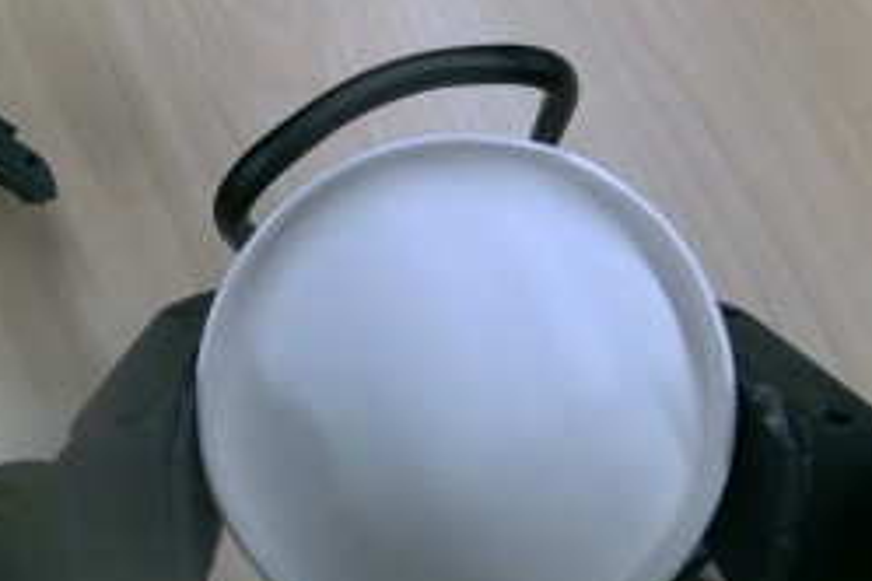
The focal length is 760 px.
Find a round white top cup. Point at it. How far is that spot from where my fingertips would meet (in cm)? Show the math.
Where the fingertips would meet: pixel (440, 340), depth ~ 11.2 cm
Round white top cup: pixel (467, 362), depth ~ 7.9 cm
Forward = object depth - fingertip depth = 7.9 - 11.2 = -3.3 cm
Right of the fingertips ~ 0.0 cm
Down from the fingertips ~ 0.0 cm
Distance = sqrt(forward**2 + right**2 + down**2) = sqrt((-3.3)**2 + 0.0**2 + 0.0**2) = 3.3 cm
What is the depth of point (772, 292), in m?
0.245
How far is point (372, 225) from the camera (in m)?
0.081
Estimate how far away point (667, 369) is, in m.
0.078
